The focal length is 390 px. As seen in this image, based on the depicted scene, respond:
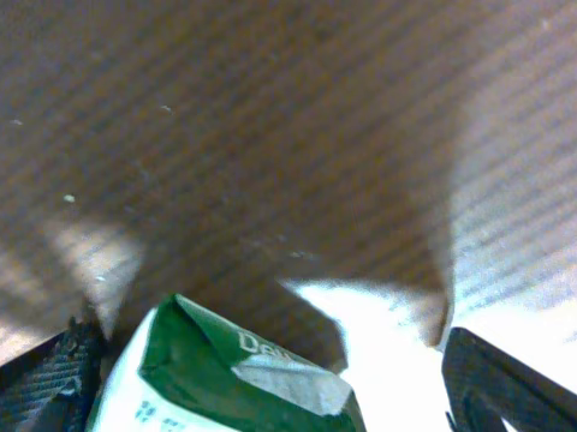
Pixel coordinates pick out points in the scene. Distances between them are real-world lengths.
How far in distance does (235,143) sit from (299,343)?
5.3cm

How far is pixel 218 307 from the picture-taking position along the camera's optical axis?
9.2 centimetres

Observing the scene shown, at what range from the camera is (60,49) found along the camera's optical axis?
6.6cm

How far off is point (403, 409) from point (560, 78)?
0.090 metres

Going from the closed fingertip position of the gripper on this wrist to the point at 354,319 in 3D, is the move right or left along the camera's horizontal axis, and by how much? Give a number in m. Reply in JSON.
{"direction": "right", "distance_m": 0.021}

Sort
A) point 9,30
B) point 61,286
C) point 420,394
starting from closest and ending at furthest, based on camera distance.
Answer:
1. point 9,30
2. point 61,286
3. point 420,394

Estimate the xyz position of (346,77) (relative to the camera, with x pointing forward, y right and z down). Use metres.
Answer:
(0.071, 0.011, -0.025)

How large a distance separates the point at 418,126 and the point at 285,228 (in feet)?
0.110

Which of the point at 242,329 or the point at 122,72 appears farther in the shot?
the point at 242,329

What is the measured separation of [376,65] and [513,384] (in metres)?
0.062

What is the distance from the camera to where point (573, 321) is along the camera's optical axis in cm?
10.1

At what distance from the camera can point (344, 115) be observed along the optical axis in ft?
0.244

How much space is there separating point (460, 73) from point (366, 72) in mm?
18

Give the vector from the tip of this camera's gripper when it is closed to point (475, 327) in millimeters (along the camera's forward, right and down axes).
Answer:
(5, 51, -7)

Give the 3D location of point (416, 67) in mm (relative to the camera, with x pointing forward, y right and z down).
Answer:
(72, 23, -27)

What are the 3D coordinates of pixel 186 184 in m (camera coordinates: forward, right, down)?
(0.078, -0.021, -0.006)

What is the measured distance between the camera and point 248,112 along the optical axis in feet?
0.239

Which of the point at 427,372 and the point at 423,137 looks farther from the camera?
the point at 427,372

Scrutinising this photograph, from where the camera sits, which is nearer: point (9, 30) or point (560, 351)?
point (9, 30)

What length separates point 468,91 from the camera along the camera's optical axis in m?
0.074

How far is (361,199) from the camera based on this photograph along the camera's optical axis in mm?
82

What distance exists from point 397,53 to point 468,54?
0.043 ft

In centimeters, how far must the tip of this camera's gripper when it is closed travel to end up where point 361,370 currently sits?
2.6

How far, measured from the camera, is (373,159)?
79 mm

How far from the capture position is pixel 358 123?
75mm

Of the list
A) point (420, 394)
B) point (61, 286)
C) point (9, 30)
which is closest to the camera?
point (9, 30)
